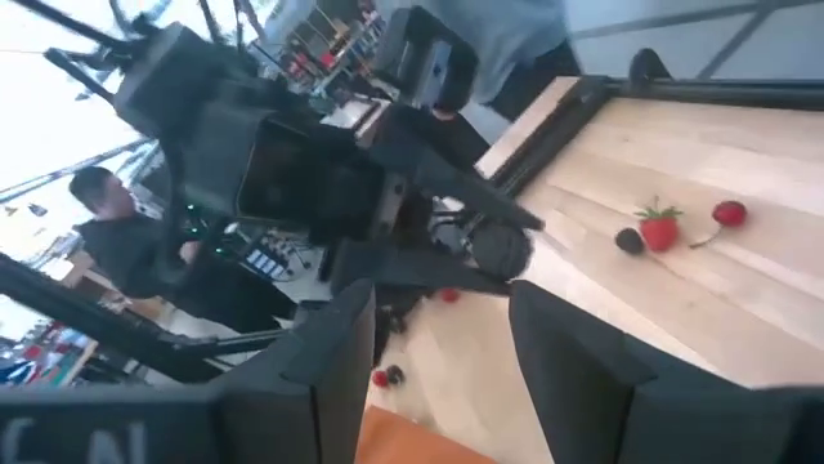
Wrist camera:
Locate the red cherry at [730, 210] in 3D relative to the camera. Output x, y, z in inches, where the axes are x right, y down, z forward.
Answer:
[10.8, -0.7, 14.1]
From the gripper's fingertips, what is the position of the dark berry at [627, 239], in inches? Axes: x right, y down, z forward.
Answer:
[8.1, -0.4, 12.3]
